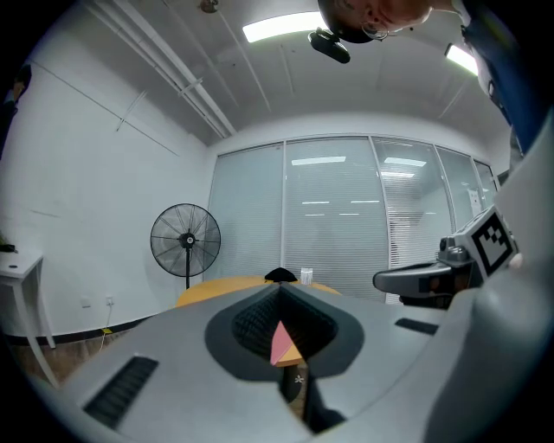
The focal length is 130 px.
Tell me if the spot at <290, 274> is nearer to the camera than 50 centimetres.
nope
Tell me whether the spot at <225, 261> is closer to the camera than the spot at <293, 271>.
nope
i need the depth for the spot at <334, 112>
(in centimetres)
The spot at <334, 112> sits about 135 centimetres away.
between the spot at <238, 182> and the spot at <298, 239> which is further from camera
I think the spot at <238, 182>.
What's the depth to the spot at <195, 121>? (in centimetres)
Estimated at 149 centimetres.
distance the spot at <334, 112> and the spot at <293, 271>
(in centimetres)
Best guess: 203 centimetres.
